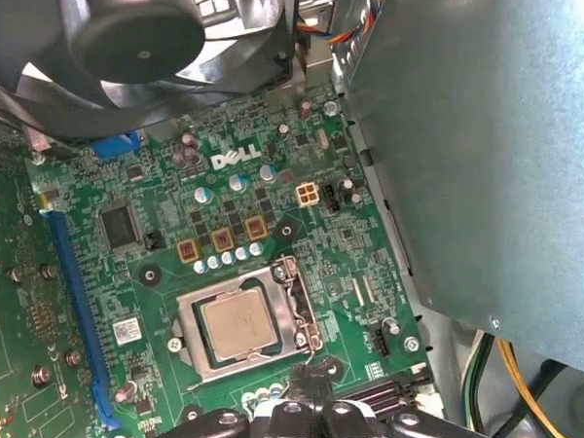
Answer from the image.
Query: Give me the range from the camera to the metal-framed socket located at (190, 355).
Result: 0.196m
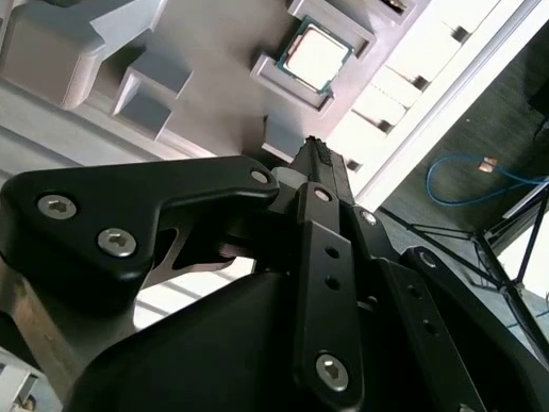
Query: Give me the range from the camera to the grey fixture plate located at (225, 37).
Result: 0.275m
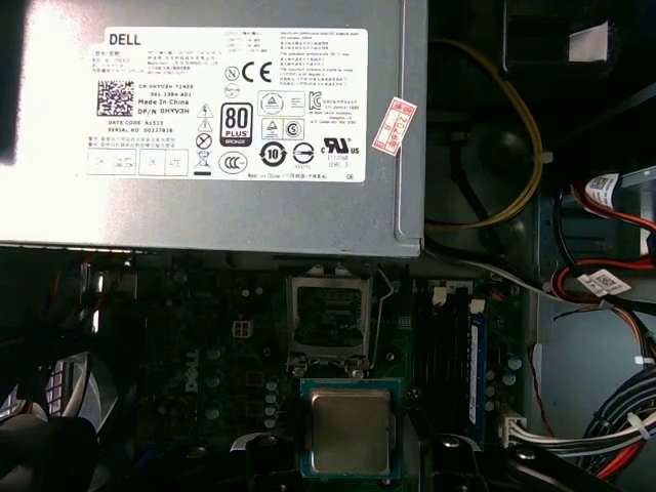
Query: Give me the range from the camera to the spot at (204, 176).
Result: 0.110m
